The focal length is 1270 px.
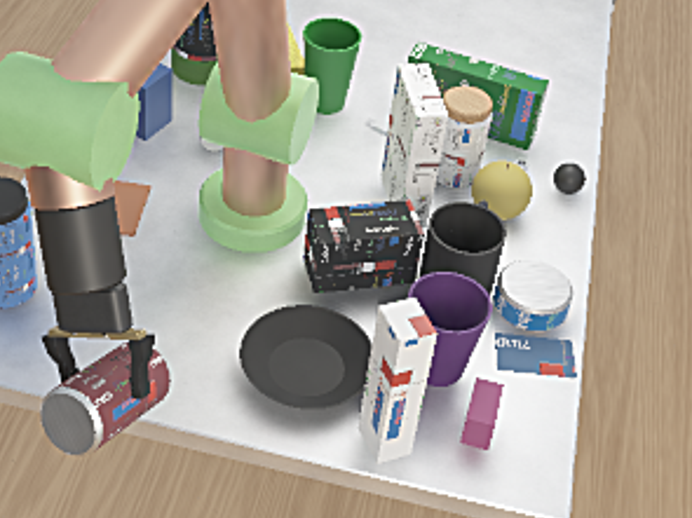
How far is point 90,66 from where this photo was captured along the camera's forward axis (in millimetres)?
1053

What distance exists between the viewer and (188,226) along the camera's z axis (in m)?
1.49

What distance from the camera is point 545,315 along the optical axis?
1.40 m

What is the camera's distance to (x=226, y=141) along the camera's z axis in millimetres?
1385

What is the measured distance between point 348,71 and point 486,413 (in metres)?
0.54

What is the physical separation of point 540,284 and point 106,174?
0.56 meters

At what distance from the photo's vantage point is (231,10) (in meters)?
1.19

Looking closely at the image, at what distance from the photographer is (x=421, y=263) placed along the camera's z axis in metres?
1.46

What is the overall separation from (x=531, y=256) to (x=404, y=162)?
191 millimetres

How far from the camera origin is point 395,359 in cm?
116.9

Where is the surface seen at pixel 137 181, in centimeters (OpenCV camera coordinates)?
(-25.6, -9.5, 153.8)

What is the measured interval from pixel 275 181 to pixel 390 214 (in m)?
0.14

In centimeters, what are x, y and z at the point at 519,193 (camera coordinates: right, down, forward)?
(20.5, -7.8, 151.1)

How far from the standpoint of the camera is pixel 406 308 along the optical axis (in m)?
1.18

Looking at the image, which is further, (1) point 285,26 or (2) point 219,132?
(2) point 219,132

